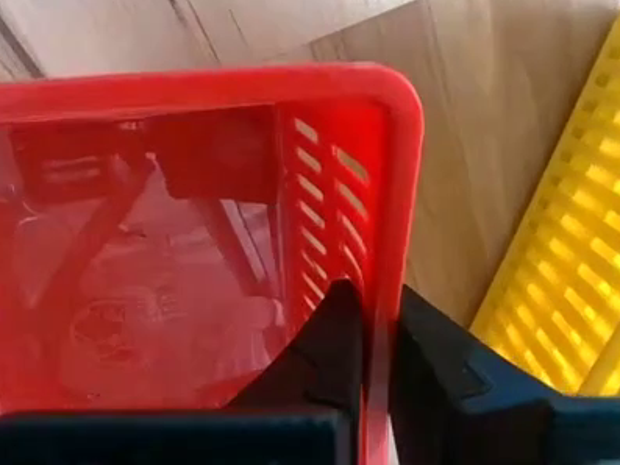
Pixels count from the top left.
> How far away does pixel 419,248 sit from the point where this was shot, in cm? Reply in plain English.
From the viewpoint of this photo, pixel 419,248 is 15.5 cm away.
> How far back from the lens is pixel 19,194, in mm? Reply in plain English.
The distance from the camera to pixel 19,194 is 125 mm.
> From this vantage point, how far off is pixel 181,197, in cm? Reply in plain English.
The distance between the lens and pixel 181,197 is 13.1 cm.
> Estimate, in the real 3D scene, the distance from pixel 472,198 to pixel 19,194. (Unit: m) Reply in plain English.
The direct distance between pixel 472,198 and pixel 19,194 works out to 0.123 m.
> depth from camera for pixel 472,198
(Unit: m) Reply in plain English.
Pixel 472,198 is at a depth of 0.151 m.
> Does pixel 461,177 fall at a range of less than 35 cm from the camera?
Yep
